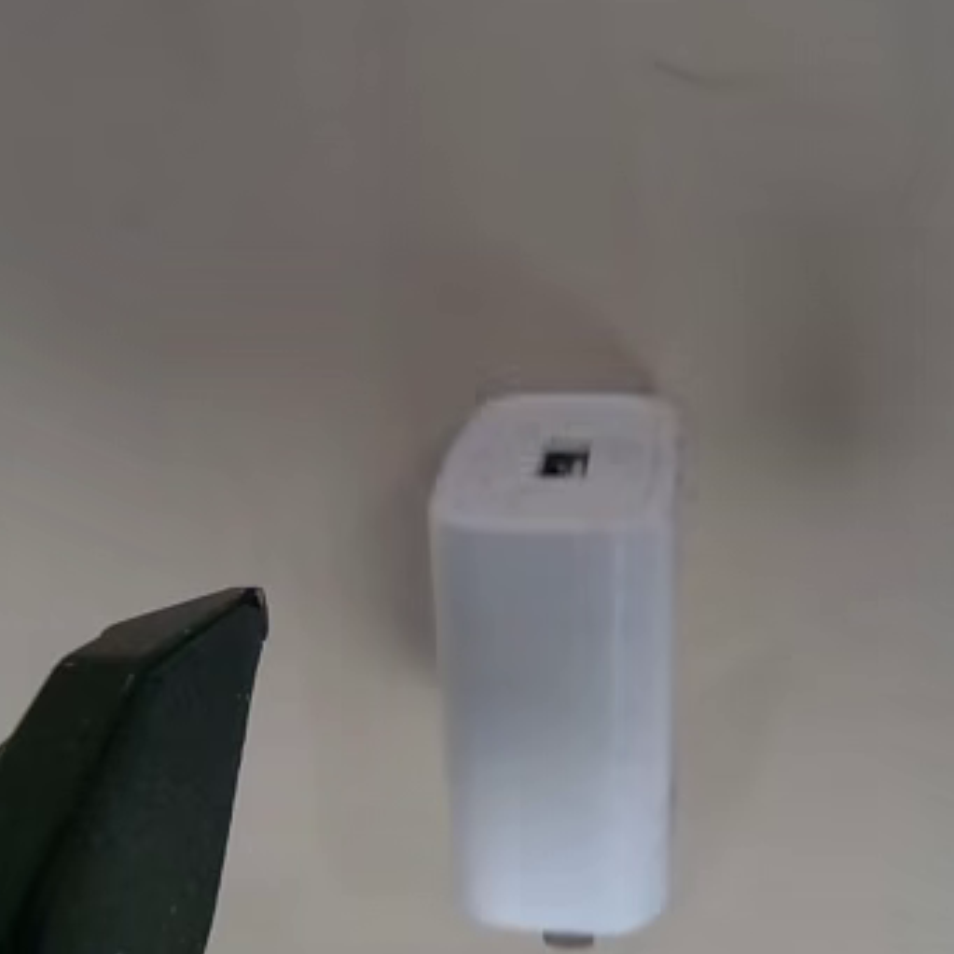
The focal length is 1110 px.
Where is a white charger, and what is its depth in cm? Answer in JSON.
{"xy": [558, 658], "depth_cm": 10.8}
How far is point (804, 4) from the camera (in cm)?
11.1
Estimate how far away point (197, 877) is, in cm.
8.4
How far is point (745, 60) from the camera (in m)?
0.114
